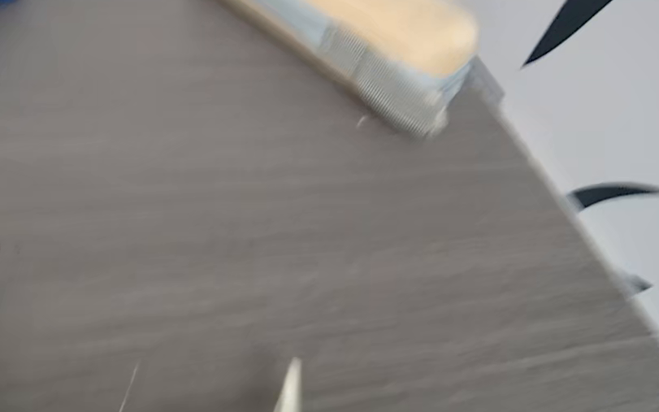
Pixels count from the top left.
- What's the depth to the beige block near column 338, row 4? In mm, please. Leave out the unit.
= 298
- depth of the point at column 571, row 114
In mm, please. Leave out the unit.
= 392
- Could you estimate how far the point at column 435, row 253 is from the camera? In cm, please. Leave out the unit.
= 26
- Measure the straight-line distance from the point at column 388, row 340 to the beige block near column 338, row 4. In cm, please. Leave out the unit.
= 17
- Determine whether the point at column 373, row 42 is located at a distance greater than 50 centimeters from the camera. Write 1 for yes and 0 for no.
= 0
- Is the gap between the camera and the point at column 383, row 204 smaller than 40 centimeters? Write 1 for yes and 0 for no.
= 1
